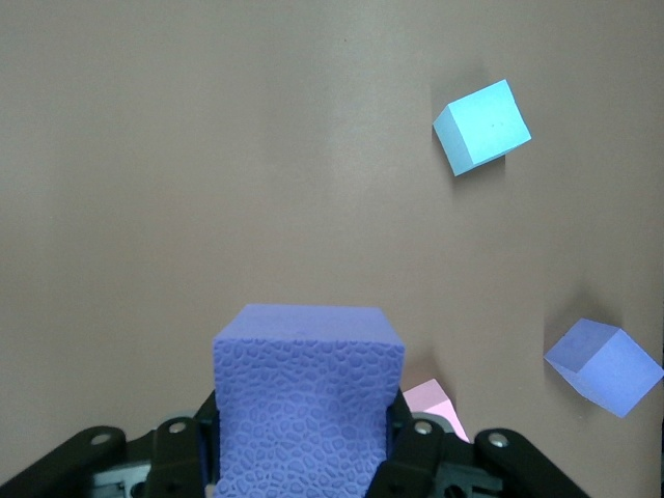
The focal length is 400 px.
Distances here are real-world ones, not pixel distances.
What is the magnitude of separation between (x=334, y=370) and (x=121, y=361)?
1.272 feet

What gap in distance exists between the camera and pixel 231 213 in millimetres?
426

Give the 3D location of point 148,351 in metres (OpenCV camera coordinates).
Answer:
(-0.200, 0.105, 0.429)

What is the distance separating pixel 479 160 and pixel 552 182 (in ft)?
0.38

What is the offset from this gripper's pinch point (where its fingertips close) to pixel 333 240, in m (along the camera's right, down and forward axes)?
(0.008, -0.076, 0.262)

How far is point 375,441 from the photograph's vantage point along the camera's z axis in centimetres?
12.9

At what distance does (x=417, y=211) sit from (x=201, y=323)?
0.848ft

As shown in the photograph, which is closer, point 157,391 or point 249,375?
point 249,375

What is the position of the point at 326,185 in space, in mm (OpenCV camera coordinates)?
(-9, -72, 425)

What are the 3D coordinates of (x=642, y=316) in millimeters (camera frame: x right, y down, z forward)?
(331, 68, 429)

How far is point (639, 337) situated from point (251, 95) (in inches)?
19.27

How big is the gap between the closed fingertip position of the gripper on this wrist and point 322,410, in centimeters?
3.9

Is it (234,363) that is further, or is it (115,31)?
(115,31)

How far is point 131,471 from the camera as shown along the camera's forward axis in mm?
104

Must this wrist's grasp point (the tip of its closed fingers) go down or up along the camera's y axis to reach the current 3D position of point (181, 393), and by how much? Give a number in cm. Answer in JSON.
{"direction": "down", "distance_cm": 8.8}

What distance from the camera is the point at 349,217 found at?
16.77 inches

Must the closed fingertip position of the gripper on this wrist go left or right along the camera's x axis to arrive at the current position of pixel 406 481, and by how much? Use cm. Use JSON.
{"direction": "right", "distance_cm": 2.5}

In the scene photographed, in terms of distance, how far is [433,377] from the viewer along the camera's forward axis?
42.9 centimetres

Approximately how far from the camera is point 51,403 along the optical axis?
1.408ft

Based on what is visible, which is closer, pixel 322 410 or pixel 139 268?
pixel 322 410

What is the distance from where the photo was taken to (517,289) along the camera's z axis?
428 millimetres

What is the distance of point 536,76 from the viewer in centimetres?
42.2

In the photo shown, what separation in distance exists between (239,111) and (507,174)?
0.29 meters

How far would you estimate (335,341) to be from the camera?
12.5 cm

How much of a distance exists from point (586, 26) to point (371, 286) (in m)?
0.36
